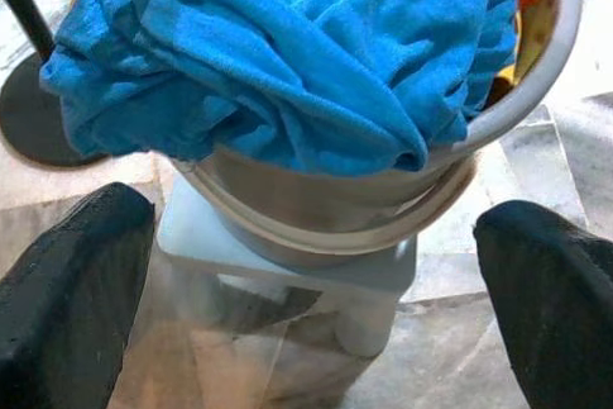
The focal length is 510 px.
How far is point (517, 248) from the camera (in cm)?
8.8
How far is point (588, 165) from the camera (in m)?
0.922
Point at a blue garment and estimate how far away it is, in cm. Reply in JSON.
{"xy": [317, 41], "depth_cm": 23.0}
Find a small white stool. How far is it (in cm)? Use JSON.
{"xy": [194, 238], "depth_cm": 58.5}
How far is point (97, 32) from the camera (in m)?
0.271
